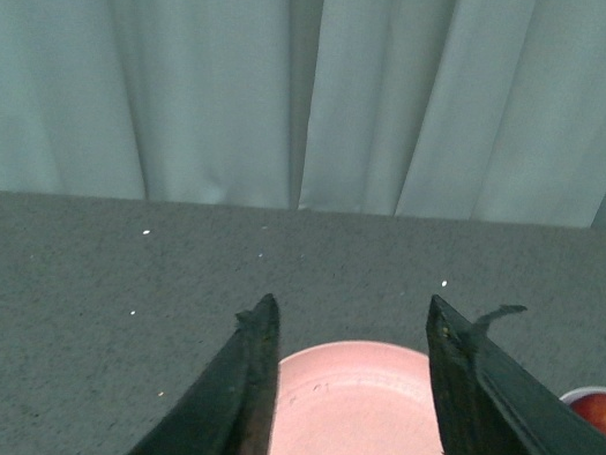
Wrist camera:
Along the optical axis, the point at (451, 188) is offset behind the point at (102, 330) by 0.15 m.
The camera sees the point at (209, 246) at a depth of 0.53 m.
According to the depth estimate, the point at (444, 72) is 0.47 m from the camera.
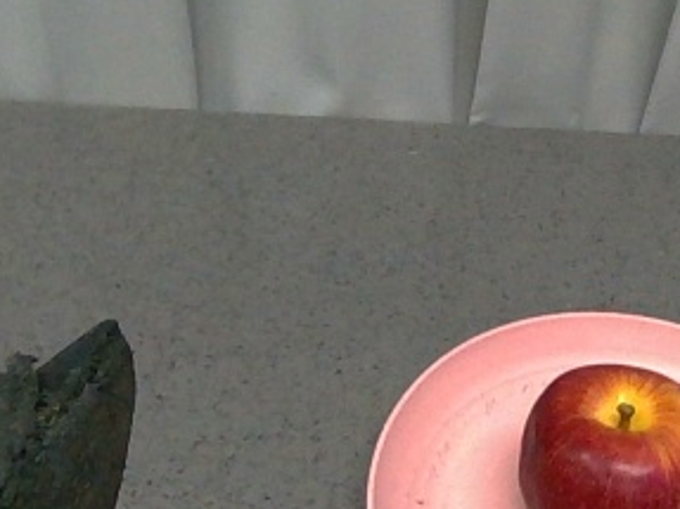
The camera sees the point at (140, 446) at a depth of 0.46 m.
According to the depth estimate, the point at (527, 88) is 0.67 m from the camera.
